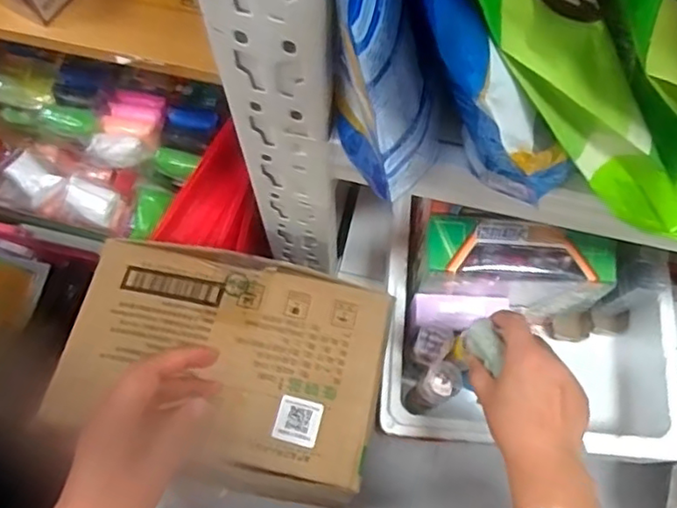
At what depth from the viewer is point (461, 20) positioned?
26.4 cm

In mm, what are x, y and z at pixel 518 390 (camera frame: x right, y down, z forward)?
(137, 104, 472)

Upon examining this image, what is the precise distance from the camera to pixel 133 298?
1.946ft

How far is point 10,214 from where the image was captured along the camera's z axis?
79.3cm

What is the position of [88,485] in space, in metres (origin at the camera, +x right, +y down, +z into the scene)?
(-0.146, 0.135, 0.358)

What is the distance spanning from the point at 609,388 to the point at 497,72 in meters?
0.574

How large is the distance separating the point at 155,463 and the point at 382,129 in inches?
9.44

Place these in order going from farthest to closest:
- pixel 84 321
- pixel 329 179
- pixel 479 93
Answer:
pixel 84 321
pixel 329 179
pixel 479 93

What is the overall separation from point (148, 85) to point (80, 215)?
167 millimetres

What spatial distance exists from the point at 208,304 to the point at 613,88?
1.298ft

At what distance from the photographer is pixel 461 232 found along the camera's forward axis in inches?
23.29

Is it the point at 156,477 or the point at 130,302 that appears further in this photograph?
the point at 130,302

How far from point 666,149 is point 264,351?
0.363 meters

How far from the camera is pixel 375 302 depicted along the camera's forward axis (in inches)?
23.21

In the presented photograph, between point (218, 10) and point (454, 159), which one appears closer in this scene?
point (218, 10)

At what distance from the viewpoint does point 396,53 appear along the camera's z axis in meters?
0.304

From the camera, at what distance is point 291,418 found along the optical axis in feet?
1.782

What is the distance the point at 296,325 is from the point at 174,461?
215 mm

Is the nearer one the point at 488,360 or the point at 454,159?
the point at 454,159

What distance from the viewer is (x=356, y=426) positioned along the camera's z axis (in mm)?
543

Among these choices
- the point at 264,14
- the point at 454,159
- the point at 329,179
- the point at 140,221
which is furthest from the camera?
the point at 140,221

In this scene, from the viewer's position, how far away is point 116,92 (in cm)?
69.9

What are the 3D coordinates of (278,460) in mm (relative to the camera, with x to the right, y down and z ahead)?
(-52, 176, 528)
